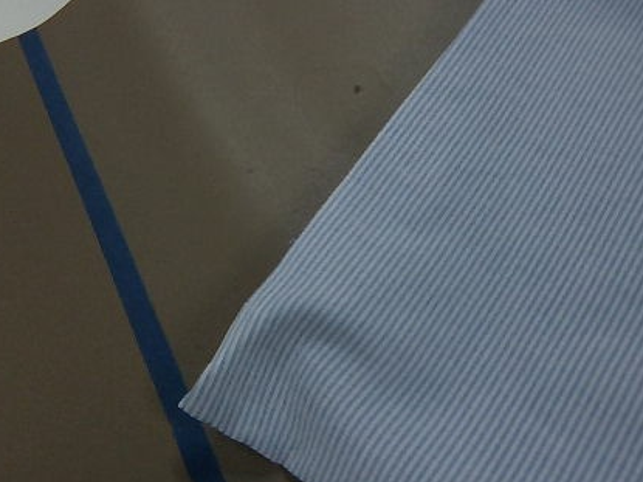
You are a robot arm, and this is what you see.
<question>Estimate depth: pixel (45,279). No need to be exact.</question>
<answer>279 mm</answer>
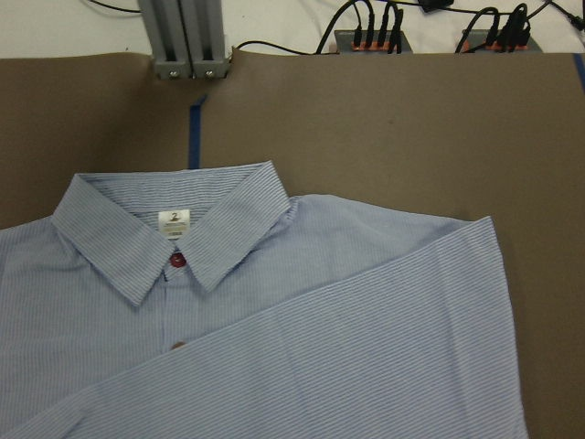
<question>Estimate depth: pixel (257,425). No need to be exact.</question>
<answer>311 mm</answer>
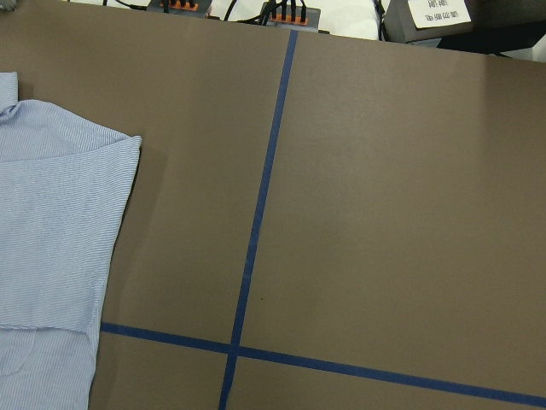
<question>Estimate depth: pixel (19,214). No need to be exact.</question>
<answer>460 mm</answer>
